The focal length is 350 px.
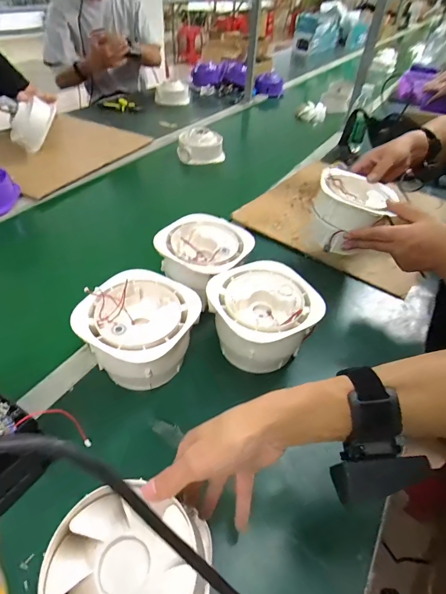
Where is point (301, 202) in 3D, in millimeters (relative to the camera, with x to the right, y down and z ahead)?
(199, -238, 877)

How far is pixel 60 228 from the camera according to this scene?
39.61 inches

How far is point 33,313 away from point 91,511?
34.33 inches

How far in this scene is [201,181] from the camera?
3.590ft

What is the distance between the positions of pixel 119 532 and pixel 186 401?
0.853ft

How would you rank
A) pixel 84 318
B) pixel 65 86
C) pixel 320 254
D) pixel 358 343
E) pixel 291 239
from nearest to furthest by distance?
pixel 84 318 < pixel 358 343 < pixel 320 254 < pixel 291 239 < pixel 65 86

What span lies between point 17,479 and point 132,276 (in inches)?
10.65

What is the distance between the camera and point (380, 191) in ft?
2.07

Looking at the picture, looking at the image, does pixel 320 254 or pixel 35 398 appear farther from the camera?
pixel 320 254

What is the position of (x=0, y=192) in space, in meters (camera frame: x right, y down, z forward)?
(-0.479, -0.225, 0.741)

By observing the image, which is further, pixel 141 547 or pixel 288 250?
pixel 288 250

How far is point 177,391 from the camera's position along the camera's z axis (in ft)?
1.76

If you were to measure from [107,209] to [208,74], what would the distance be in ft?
3.74

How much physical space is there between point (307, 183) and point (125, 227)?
54.5 centimetres

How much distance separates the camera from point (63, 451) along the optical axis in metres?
0.14

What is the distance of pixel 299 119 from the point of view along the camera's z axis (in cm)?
155.2

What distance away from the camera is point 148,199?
1033mm

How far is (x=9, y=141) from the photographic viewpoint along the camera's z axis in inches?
37.78

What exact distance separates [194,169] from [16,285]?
0.63 metres

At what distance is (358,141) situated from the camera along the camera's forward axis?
1.21 metres

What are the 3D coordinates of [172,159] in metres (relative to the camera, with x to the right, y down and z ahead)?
(-0.154, -0.419, 1.057)

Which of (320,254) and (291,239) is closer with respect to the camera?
(320,254)

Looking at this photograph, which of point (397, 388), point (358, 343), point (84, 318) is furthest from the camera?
point (358, 343)
